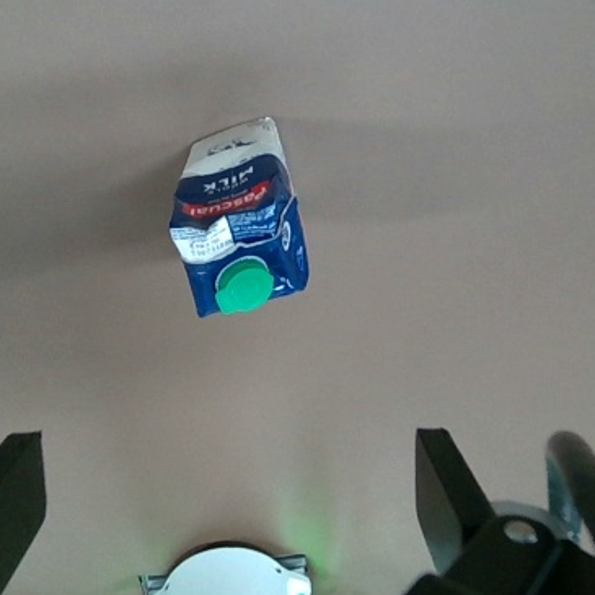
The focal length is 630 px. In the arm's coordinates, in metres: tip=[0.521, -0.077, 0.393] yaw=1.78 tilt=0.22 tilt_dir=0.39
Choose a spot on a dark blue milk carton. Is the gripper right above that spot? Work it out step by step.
Dark blue milk carton: at (237, 229)
Going straight down, the gripper lands at: (233, 165)
Error right in the image ≈ 0.002 m
Error up in the image ≈ -0.016 m
Image right, in the arm's axes = (cos(yaw), sin(yaw)) = (cos(1.78), sin(1.78)) = (-0.208, 0.978)
Image up, in the arm's axes = (-sin(yaw), cos(yaw)) = (-0.978, -0.208)
Move = error right * image right + error up * image up = 0.002 * (-0.208, 0.978) + (-0.016) * (-0.978, -0.208) = (0.015, 0.005) m
New position = tip + move = (0.521, -0.077) + (0.015, 0.005) = (0.536, -0.072) m
Length of the move = sqrt(0.015^2 + 0.005^2) = 0.016 m
Lined up (within 0.02 m)? 0.016 < 0.02, so yes
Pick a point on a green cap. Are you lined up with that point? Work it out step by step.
Green cap: at (243, 286)
Going straight down, the gripper lands at: (233, 165)
Error right in the image ≈ 0.005 m
Error up in the image ≈ -0.049 m
Image right, in the arm's axes = (cos(yaw), sin(yaw)) = (cos(1.78), sin(1.78)) = (-0.208, 0.978)
Image up, in the arm's axes = (-sin(yaw), cos(yaw)) = (-0.978, -0.208)
Move = error right * image right + error up * image up = 0.005 * (-0.208, 0.978) + (-0.049) * (-0.978, -0.208) = (0.047, 0.015) m
New position = tip + move = (0.521, -0.077) + (0.047, 0.015) = (0.568, -0.062) m
Length of the move = sqrt(0.047^2 + 0.015^2) = 0.049 m
Lined up (within 0.02 m)? 0.049 >= 0.02, so no
